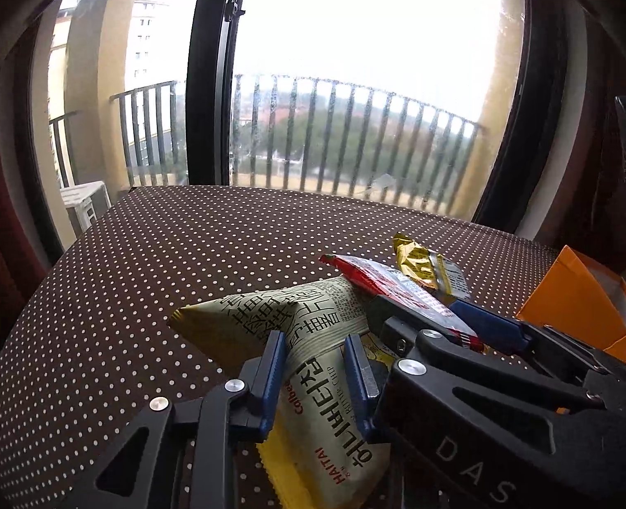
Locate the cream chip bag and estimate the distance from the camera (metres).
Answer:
(310,349), 0.110 metres

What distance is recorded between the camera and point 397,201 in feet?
2.108

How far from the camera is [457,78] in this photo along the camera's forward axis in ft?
1.389

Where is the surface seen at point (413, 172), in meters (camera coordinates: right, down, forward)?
(0.254, -0.212, 0.591)

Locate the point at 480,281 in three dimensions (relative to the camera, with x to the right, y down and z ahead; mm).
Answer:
(228, 32, 291)

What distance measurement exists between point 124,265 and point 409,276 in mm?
301

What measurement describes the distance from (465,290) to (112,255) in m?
0.394

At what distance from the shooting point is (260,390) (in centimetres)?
7.3

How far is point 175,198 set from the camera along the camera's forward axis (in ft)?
1.181

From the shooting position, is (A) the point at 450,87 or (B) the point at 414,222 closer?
(B) the point at 414,222

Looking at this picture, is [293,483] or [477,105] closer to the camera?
[293,483]

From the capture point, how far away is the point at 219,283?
230 millimetres

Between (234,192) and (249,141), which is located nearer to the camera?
(234,192)

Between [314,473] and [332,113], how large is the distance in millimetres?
596

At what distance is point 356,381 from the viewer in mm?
82

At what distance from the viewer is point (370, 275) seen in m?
0.151

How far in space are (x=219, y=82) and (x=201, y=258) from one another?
0.395 meters

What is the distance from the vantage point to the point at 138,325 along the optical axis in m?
0.175
